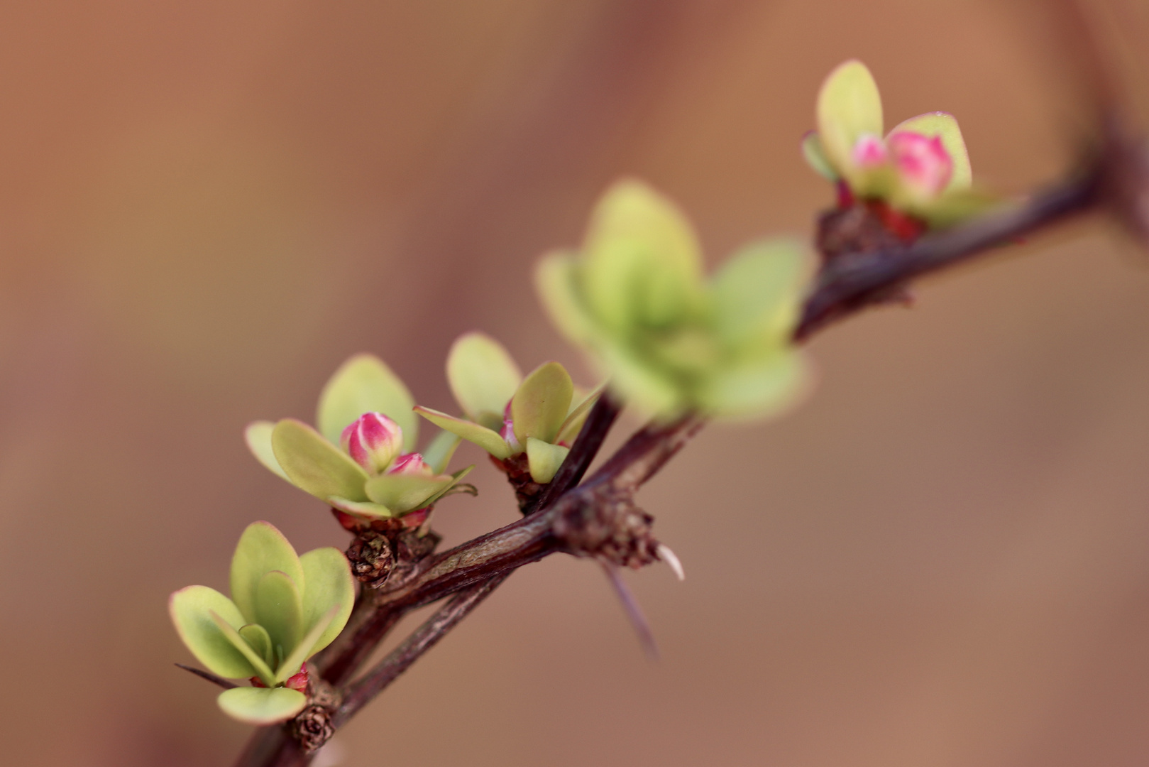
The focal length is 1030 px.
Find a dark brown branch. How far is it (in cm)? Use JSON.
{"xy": [543, 522], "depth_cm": 6.3}
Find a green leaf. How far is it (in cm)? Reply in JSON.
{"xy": [640, 259], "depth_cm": 5.0}
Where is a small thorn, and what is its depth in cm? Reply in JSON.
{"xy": [632, 611], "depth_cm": 6.4}
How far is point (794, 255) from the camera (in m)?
0.048
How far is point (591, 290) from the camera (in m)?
0.049
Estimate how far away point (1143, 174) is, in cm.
4.7
